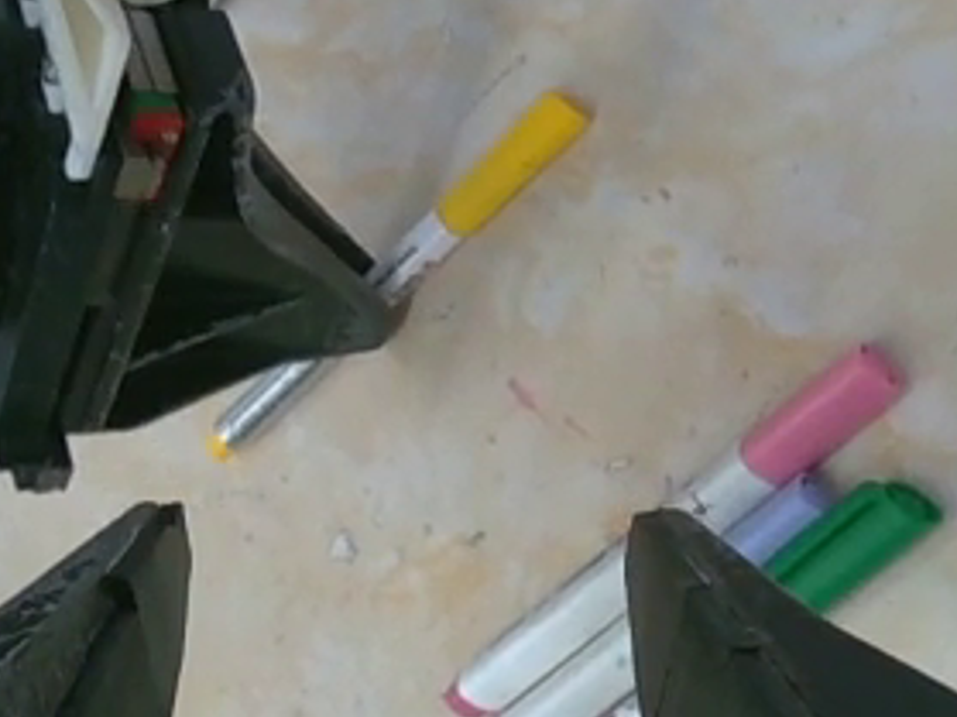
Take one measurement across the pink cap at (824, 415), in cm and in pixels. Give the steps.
Actual size ≈ 3.2 cm
Opposite edges: (752, 472), (889, 364)
Size in the image = √((889 − 752)² + (472 − 364)²) = 174 px
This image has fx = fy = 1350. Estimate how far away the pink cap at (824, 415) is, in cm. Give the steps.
Depth = focal length × actual size ÷ size in the image = 1350 × 3.2 ÷ 174 = 24.8 cm
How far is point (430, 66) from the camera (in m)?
0.332
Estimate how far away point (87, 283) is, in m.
0.226
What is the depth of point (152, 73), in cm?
20.9
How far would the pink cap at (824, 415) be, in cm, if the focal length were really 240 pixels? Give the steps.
Depth = focal length × actual size ÷ size in the image = 240 × 3.2 ÷ 174 = 4.4 cm
